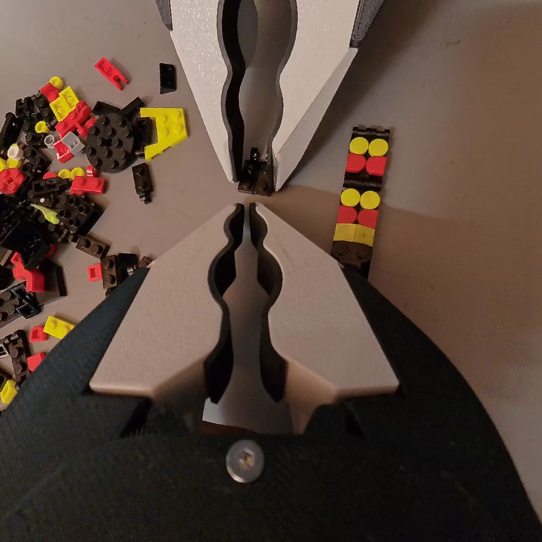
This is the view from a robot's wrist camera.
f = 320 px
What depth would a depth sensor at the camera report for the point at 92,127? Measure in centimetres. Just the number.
16.0
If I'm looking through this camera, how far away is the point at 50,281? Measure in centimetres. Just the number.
15.8
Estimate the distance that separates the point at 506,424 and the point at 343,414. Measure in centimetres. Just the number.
10.2
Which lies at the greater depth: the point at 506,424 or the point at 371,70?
point at 371,70
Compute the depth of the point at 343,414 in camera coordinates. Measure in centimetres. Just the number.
6.5
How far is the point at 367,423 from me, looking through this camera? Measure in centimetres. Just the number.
6.3
